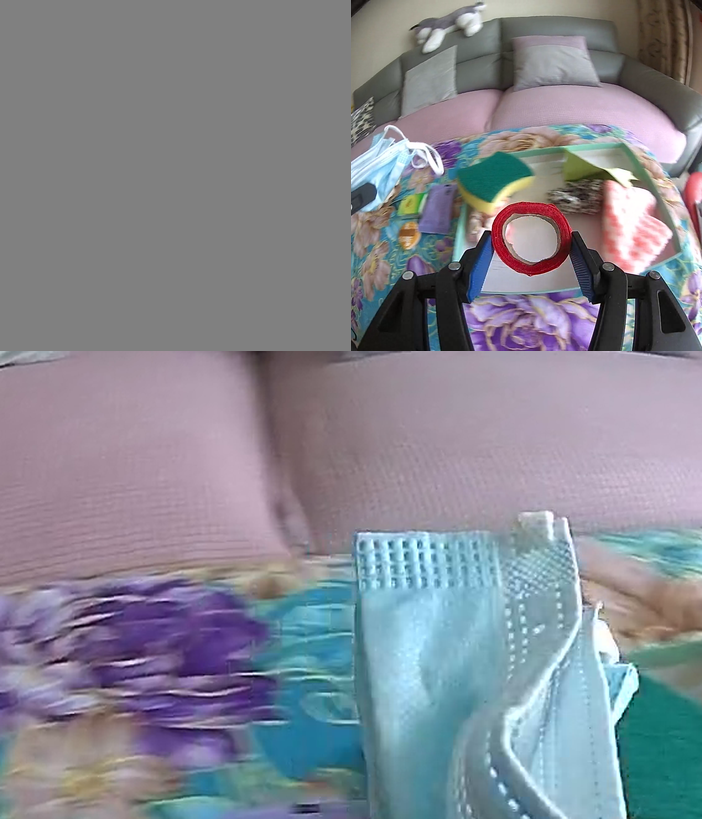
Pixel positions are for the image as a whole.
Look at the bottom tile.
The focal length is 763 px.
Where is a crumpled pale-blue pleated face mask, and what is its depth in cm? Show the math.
Position in the image: (480, 724)
Edge pixels: (369, 777), (615, 746)
Size in the image = √((615 - 369)² + (777 - 746)²) = 248 px
True size ≈ 3.6 cm
Distance = focal length · true size / size in the image = 763 · 3.6 / 248 = 11.1 cm
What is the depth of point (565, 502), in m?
0.547
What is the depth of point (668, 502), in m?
0.557
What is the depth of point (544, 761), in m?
0.101
